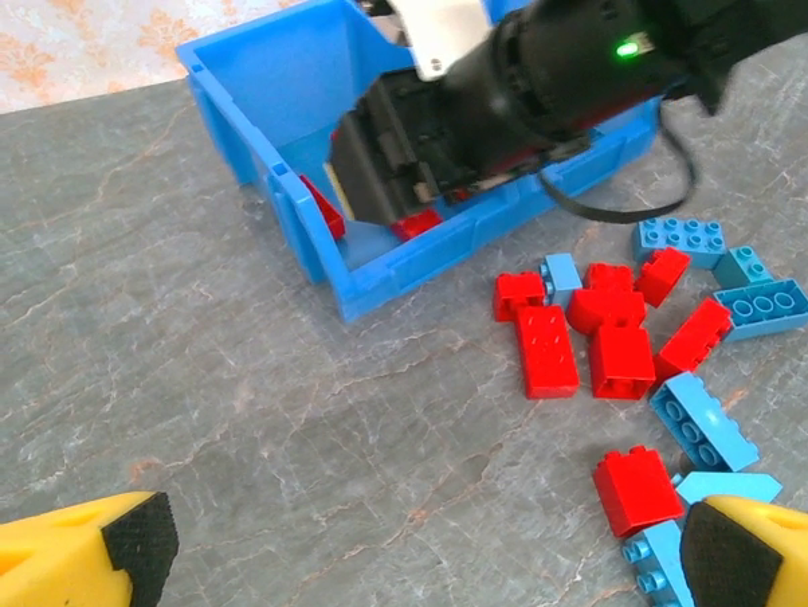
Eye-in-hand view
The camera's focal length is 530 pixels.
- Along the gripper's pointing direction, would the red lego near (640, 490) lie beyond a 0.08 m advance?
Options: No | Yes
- Yes
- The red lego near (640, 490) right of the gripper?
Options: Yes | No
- Yes
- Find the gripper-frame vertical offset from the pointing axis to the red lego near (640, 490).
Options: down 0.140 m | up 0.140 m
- down 0.140 m
